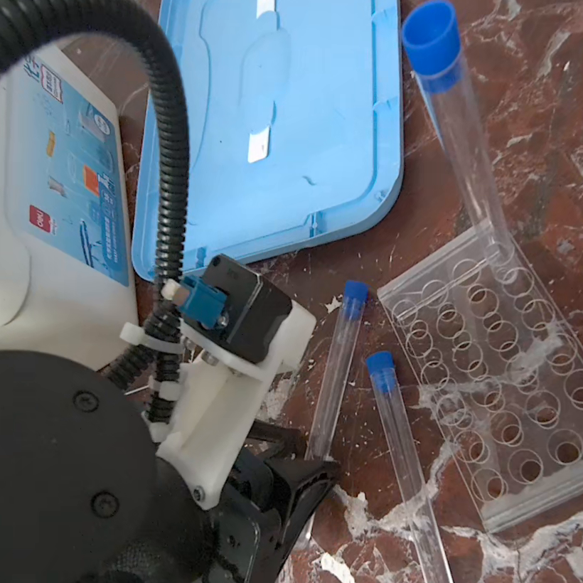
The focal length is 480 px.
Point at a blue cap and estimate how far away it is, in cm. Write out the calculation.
Position in the image: (432, 43)
Opposite edges: (404, 51), (460, 41)
Span in the image = √((460 − 404)² + (51 − 41)²) = 57 px
Actual span ≈ 1.6 cm
Distance from the camera = focal length × actual span ÷ span in the image = 480 × 1.6 ÷ 57 = 13.5 cm
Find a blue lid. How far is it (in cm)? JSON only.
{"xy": [276, 7], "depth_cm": 42.0}
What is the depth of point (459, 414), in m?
0.271
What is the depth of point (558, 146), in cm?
28.2
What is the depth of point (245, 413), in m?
0.204
